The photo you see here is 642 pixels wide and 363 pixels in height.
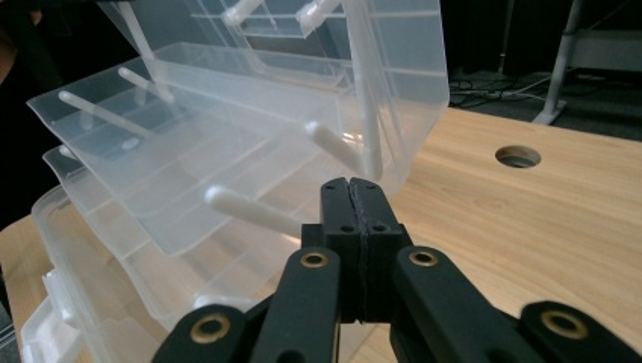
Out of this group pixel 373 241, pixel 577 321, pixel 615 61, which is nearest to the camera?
pixel 577 321

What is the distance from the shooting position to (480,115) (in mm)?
496

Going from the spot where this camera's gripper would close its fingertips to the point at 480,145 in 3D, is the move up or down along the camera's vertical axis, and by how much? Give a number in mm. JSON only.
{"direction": "up", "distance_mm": 54}

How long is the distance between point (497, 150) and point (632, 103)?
1674 millimetres

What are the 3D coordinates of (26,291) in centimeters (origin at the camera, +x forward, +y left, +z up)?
(38.3, 34.4, -12.9)

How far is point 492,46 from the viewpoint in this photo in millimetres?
1963

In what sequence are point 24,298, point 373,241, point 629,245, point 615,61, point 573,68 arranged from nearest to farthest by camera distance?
point 373,241, point 629,245, point 24,298, point 615,61, point 573,68

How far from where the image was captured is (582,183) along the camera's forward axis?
35.1 centimetres

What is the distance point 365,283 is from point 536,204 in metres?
0.337

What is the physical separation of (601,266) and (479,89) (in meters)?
1.855

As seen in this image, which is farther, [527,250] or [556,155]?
[556,155]

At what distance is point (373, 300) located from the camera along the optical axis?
3.15 inches

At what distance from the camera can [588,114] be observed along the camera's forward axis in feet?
5.015

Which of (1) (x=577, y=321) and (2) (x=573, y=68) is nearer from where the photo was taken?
(1) (x=577, y=321)

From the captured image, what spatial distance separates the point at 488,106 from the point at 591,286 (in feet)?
5.568

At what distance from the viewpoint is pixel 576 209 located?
327mm

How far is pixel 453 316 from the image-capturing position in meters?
0.053

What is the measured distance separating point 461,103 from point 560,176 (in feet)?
5.240

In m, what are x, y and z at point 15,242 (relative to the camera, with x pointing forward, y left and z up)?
(0.464, 0.432, -0.088)

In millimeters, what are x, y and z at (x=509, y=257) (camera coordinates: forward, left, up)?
(298, -172, -70)

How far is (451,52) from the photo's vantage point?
2057 mm

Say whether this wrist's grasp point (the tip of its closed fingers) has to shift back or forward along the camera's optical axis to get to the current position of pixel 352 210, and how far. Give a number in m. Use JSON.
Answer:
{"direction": "back", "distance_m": 0.021}

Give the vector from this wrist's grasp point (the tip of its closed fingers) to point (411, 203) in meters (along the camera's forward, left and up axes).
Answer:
(0.264, -0.095, -0.019)

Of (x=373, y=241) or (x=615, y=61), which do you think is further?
(x=615, y=61)

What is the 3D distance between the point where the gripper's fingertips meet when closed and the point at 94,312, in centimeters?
21.6

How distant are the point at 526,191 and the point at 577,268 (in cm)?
10.3

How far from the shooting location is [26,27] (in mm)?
305
